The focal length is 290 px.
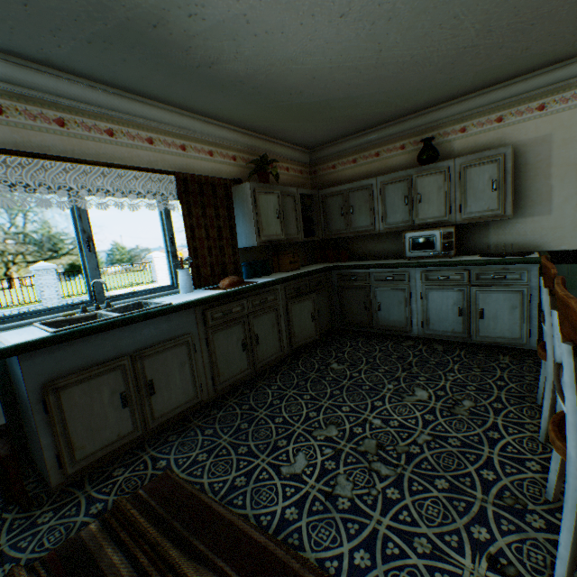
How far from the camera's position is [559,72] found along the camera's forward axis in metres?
3.24

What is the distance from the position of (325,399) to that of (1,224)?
72.0m

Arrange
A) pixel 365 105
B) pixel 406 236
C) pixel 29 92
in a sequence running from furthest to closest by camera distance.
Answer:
1. pixel 406 236
2. pixel 365 105
3. pixel 29 92

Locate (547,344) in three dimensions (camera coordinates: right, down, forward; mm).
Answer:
(1742, 379, 1939)

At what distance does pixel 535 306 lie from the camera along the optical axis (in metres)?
3.27

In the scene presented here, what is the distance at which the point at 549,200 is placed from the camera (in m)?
3.54

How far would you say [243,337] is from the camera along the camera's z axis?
333cm

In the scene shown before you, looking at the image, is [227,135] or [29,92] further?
[227,135]

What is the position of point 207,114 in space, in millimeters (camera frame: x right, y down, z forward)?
(-981, -2110, 3508)

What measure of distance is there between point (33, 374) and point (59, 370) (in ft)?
0.45

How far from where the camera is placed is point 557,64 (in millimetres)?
3209

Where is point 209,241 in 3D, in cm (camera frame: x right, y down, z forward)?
(-100, -60, 366)

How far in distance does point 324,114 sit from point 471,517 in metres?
4.26

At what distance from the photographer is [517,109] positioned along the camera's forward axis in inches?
140

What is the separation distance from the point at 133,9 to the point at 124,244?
236 feet

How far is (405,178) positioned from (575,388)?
12.1ft

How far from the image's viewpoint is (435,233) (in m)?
3.94

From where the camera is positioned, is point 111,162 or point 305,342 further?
point 305,342

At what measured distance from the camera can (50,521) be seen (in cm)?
182

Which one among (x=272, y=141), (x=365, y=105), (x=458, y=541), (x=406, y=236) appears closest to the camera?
(x=458, y=541)

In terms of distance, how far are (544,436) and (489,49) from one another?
11.3 ft

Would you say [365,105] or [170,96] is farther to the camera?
[365,105]

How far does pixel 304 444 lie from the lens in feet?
7.41
